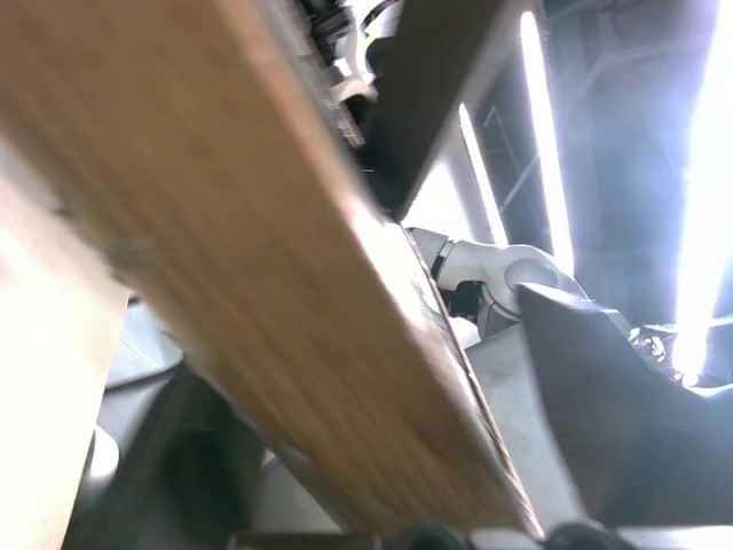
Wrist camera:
straight-line distance the spot at pixel (447,478) to the spot at pixel (629,488) (cm): 3
distance from the spot at pixel (48,435) to the spot at pixel (454,444) (cm): 19
real distance the spot at pixel (150,224) to the spot at pixel (483,444) (cm): 6
the spot at pixel (483,444) z-depth (cm): 7
the spot at pixel (48,435) depth estimate (cm): 19
